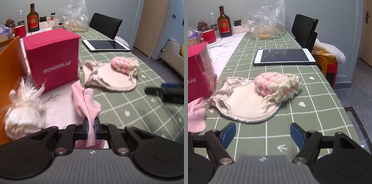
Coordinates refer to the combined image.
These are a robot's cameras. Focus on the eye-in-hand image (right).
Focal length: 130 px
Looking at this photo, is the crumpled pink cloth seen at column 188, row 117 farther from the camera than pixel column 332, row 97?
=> no
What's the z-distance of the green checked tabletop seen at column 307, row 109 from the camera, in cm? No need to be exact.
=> 25 cm
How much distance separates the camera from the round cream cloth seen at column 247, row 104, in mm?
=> 255 mm
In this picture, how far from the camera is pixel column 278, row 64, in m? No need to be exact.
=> 0.40 m
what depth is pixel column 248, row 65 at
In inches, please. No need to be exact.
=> 16 in
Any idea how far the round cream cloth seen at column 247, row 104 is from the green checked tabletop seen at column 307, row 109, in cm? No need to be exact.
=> 12 cm
